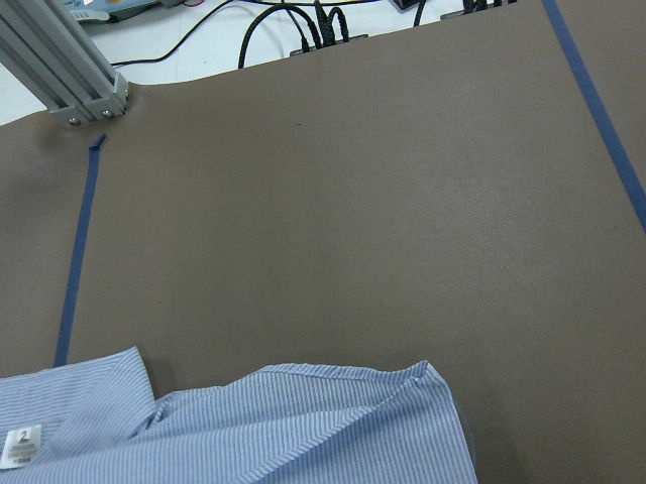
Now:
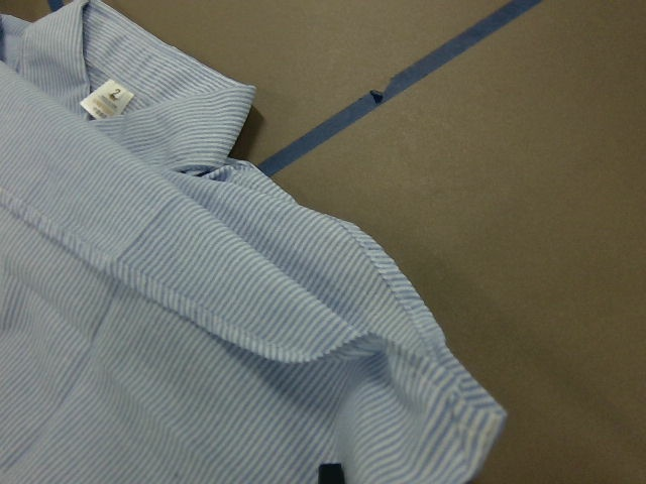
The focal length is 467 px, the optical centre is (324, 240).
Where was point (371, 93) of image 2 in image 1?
out of view
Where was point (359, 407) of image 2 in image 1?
out of view
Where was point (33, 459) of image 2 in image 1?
out of view
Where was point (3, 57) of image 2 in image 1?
out of view
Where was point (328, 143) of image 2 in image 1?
out of view
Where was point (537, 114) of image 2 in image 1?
out of view
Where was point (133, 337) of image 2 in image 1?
out of view
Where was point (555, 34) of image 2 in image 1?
out of view
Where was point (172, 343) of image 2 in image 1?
out of view
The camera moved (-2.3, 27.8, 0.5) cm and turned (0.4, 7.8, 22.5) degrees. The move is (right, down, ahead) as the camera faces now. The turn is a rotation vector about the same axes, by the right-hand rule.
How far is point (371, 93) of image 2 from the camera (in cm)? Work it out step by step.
In image 1: out of view, so can't triangulate
Estimated depth ≈ 22.2 cm
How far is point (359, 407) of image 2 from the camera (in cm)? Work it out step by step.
In image 1: out of view, so can't triangulate
Estimated depth ≈ 16.5 cm
